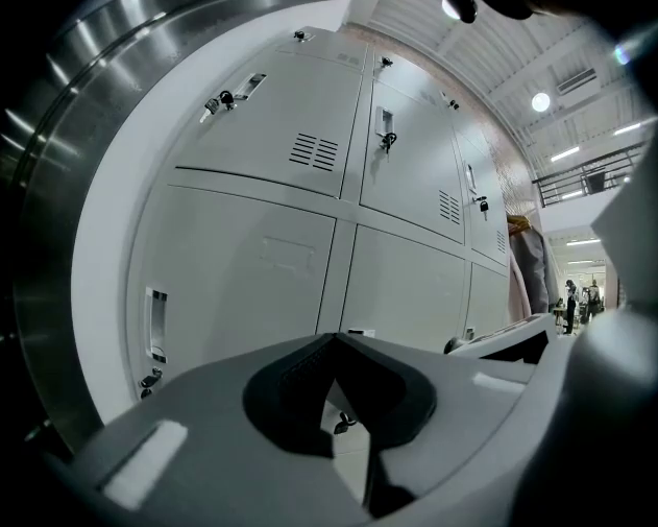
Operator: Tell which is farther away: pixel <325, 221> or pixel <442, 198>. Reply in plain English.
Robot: Pixel <442, 198>, I'd say.
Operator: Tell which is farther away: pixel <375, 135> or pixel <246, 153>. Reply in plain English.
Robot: Pixel <375, 135>, I'd say.
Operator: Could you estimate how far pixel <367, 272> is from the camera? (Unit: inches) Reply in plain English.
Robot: I'd say 8.5 in.
